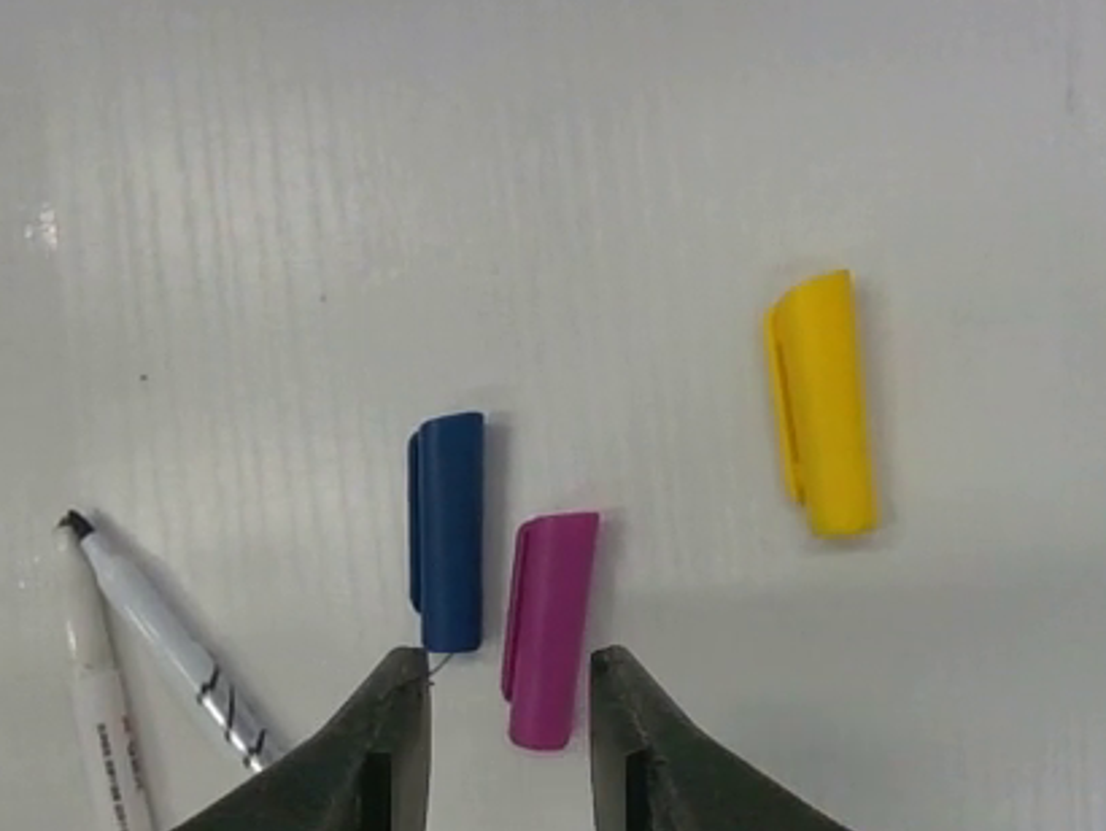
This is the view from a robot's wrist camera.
### If the blue cap at (449, 449) were pulled directly toward the yellow cap at (813, 322), would it move to the right or left in the image?
Right.

### To find the blue cap at (449, 449) in the image after spotting the yellow cap at (813, 322), should I look left or right?
Left.

